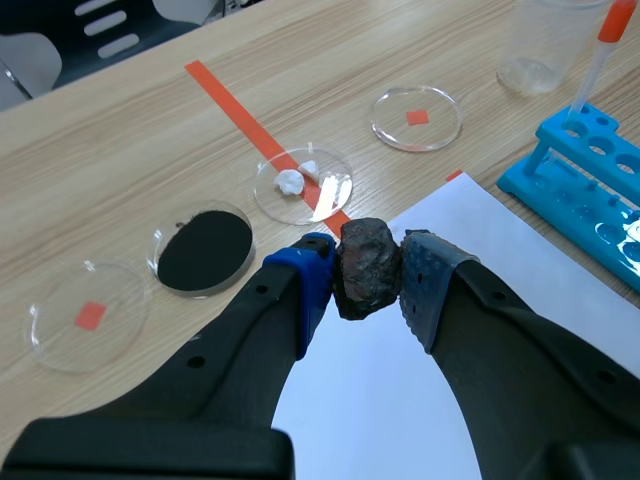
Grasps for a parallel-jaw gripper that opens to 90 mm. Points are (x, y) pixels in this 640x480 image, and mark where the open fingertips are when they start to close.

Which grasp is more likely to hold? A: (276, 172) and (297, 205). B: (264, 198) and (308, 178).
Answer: A

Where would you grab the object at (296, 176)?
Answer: [[261, 177], [319, 197]]

